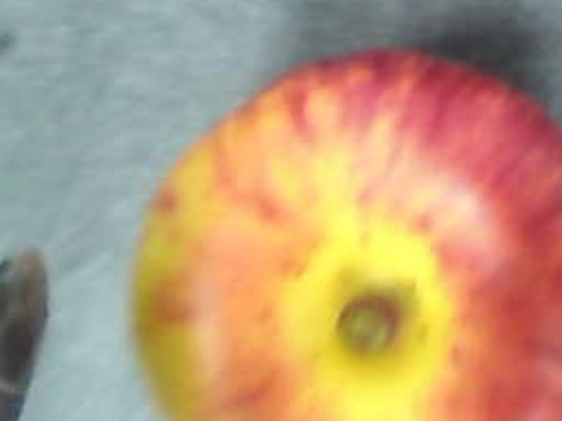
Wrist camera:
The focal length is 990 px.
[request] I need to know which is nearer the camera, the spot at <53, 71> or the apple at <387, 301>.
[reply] The apple at <387, 301>
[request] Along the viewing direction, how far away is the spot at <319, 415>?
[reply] About 5.0 in
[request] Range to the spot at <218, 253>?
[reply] About 5.0 in
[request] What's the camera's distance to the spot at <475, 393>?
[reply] About 4.9 in
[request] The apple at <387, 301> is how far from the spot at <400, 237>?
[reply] About 0.3 in
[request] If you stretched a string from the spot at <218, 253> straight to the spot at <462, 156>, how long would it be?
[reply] About 1.3 in
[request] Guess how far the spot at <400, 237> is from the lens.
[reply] About 4.9 in
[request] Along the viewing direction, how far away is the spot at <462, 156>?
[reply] About 4.8 in
